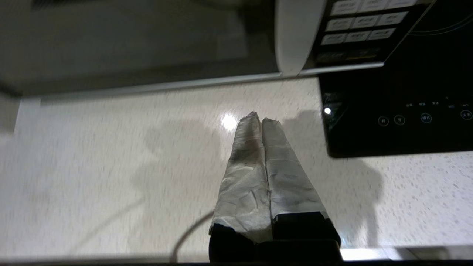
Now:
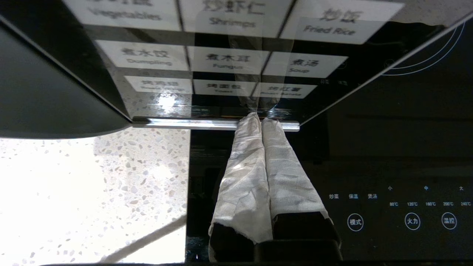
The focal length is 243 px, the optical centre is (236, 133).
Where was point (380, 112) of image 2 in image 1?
[439, 58]
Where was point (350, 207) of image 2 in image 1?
[426, 114]
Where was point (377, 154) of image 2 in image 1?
[441, 83]
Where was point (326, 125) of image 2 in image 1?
[402, 70]
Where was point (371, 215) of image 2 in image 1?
[443, 118]
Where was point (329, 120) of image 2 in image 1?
[403, 67]
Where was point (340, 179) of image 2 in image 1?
[416, 99]
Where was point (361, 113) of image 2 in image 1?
[425, 60]
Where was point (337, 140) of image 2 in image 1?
[411, 78]
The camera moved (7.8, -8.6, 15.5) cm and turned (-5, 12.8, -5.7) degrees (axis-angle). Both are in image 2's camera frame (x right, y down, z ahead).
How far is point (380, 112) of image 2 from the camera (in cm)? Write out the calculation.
Match in image 1: (439, 58)
Lens distortion: small
Without the rotation = (439, 58) rotated by (5, -12.8, 5.7) degrees = (370, 63)
Parallax in y = 63 - 112 = -49 px
Pixels from centre = 63 - 133 = -70 px
Depth = (focal length * move down - pixels from centre * move ahead) / parallax = (243 * (-8.6) - (-70) * 15.5) / (-49) = (-2089.8 - (-1085)) / (-49) = -1004.8 / (-49) = 20.5 cm
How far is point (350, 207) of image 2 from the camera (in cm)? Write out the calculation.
Match in image 1: (426, 114)
Lens distortion: small
Without the rotation = (426, 114) rotated by (5, -12.8, 5.7) degrees = (353, 111)
Parallax in y = 111 - 207 = -96 px
Pixels from centre = 111 - 133 = -22 px
Depth = (focal length * move down - pixels from centre * move ahead) / parallax = (243 * (-8.6) - (-22) * 15.5) / (-96) = (-2089.8 - (-341)) / (-96) = -1748.8 / (-96) = 18.2 cm
